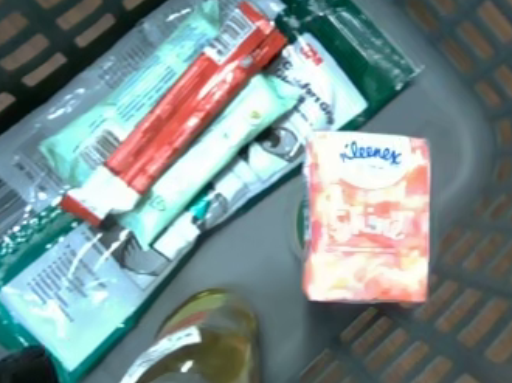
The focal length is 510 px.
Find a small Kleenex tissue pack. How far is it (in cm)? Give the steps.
Pixel: (366, 217)
Endpoints: (366, 302), (368, 133)
Size in the image = √((368 − 366)² + (302 − 133)²) = 169 px
Real size ≈ 7.2 cm
Distance = focal length × real size / size in the image = 510 × 7.2 / 169 = 21.7 cm
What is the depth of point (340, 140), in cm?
21.6
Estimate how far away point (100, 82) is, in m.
0.291
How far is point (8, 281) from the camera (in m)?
0.278
